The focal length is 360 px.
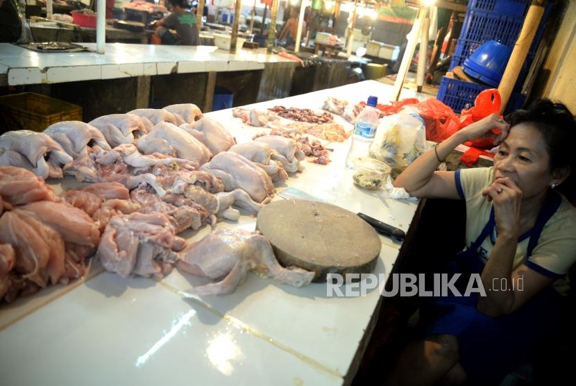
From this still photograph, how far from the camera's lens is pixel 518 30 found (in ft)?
16.3

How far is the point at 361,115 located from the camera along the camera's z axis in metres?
3.30

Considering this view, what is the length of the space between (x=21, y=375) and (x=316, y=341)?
91 cm

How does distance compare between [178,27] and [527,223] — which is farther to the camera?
[178,27]

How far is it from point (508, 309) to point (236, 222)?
151 centimetres

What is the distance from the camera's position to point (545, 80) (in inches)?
194

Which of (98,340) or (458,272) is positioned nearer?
(98,340)

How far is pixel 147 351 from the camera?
3.80ft

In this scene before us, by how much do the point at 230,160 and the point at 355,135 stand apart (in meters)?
1.40

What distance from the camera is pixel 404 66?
5.80 meters

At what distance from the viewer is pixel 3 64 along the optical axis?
381 centimetres

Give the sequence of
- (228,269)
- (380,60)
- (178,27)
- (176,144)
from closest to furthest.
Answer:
1. (228,269)
2. (176,144)
3. (178,27)
4. (380,60)

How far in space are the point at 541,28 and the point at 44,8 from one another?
10546 millimetres

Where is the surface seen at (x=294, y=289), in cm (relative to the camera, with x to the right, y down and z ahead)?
(3, 42, 157)

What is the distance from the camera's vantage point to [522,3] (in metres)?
4.78

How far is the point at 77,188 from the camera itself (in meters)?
1.95

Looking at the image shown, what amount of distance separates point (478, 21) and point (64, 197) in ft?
18.5

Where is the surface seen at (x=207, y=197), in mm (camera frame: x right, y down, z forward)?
(-427, 24, 1922)

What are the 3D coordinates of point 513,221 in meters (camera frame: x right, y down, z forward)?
(1.18, 0.15, 1.89)

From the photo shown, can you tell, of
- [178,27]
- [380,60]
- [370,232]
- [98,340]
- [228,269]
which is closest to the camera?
[98,340]

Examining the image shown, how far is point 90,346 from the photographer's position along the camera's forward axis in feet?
3.76

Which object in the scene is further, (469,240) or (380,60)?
(380,60)

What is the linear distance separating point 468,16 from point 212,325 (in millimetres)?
5670
